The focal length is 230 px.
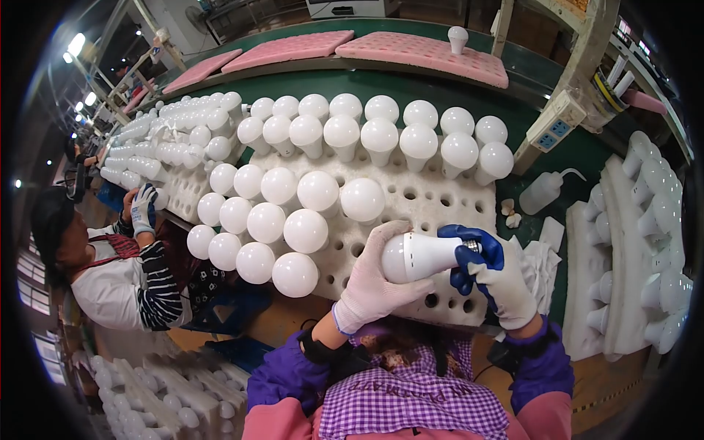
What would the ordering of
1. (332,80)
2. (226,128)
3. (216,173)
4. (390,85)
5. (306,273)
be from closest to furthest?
(306,273) < (216,173) < (226,128) < (390,85) < (332,80)

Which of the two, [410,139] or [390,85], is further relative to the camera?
[390,85]

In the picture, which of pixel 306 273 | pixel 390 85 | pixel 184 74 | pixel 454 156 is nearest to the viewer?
pixel 306 273

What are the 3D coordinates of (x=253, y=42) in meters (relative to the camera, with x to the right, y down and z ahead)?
(-0.701, -1.182, 1.069)

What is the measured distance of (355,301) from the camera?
0.25 m

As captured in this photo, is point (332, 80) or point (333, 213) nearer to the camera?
point (333, 213)

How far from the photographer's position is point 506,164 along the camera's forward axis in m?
0.32

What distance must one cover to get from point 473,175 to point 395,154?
16.4cm

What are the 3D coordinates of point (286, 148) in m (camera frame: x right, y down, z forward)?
(-0.154, -0.149, 0.460)

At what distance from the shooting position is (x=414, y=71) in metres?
0.56

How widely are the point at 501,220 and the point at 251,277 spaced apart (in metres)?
0.49

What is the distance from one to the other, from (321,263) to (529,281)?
40.6cm

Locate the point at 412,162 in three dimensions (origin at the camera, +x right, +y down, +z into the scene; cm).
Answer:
(10.3, -10.1, 40.6)

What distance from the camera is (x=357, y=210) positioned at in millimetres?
325

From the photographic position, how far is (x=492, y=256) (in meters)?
0.22

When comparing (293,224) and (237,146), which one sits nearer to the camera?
(293,224)

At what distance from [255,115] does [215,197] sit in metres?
0.21

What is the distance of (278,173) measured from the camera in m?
0.36

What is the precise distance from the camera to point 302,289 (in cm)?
29.8

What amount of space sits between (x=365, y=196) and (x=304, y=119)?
0.679 feet

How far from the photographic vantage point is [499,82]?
43.4cm

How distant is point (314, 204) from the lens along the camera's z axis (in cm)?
33.8

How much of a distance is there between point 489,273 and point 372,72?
0.73 metres
